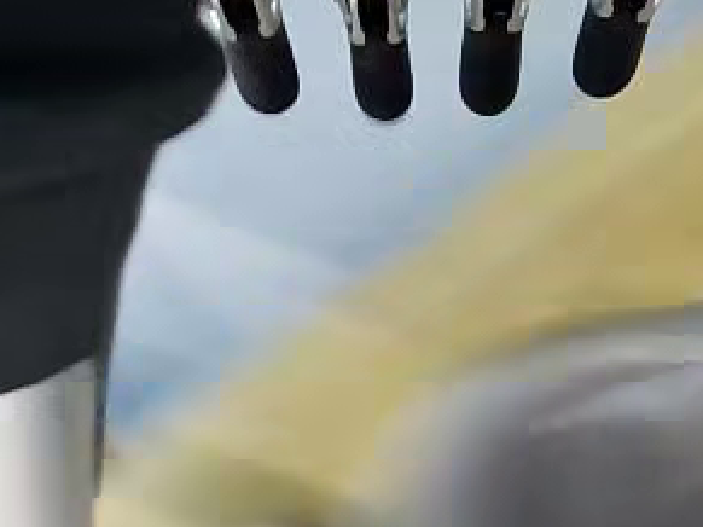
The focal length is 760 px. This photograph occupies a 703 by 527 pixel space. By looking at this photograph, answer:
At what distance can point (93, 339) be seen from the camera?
72 millimetres

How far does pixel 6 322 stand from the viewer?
0.07m

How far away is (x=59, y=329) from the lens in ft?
0.23

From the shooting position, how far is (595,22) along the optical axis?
6.09 inches

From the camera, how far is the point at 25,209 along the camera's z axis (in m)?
0.06

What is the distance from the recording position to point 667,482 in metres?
0.20

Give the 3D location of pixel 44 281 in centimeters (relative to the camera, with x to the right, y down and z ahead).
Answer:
(-2.5, 0.1, 6.5)

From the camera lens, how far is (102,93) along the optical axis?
0.06 metres

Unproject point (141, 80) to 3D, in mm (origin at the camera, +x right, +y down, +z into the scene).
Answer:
(-16, -14, 58)

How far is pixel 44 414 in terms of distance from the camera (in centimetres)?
7.2

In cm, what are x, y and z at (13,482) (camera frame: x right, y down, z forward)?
(-3.0, 2.0, 7.3)

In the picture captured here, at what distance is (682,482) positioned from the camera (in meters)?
0.20
